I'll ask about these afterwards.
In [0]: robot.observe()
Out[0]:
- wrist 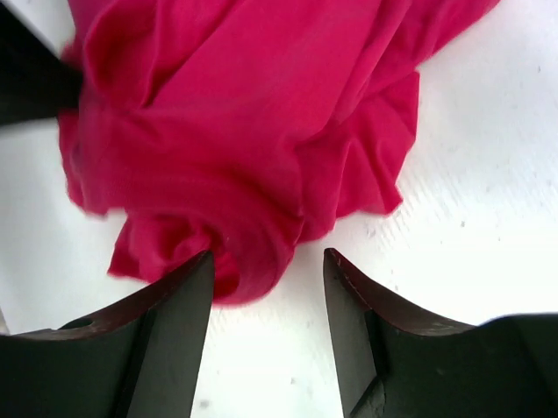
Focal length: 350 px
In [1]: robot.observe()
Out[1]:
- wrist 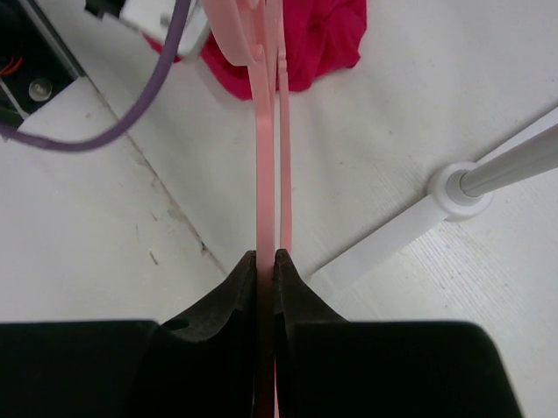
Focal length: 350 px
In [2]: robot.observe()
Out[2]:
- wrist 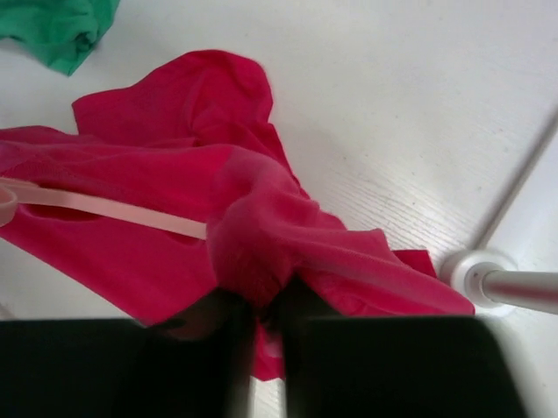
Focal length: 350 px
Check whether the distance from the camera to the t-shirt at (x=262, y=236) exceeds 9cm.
Yes.
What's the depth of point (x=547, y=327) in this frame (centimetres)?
28.9
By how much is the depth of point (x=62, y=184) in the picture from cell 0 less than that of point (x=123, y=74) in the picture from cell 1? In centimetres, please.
17.2
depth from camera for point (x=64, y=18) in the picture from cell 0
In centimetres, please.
24.9
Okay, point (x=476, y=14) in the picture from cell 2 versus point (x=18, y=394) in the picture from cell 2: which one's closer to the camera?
point (x=18, y=394) in the picture from cell 2
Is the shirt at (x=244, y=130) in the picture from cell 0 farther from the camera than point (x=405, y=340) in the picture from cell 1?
Yes.
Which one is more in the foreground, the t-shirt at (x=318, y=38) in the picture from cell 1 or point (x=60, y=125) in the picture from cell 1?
t-shirt at (x=318, y=38) in the picture from cell 1
